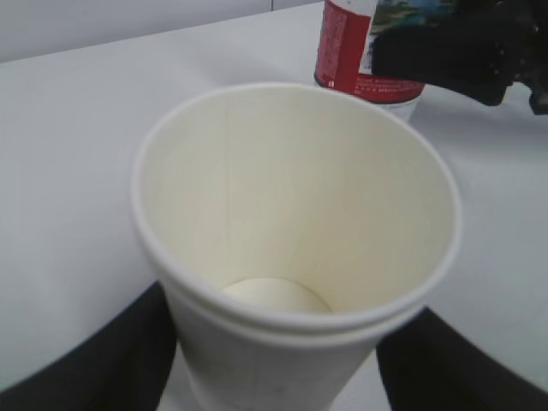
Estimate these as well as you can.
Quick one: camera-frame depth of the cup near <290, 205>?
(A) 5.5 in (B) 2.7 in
A
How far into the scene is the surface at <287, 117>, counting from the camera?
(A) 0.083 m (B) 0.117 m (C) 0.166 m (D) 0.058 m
B
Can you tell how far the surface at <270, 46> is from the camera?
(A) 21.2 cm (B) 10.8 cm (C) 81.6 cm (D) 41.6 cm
D
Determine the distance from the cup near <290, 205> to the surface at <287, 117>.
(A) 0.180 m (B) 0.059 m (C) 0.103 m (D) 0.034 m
D
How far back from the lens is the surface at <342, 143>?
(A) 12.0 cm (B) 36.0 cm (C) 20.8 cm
A
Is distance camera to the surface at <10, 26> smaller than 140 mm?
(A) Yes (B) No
B
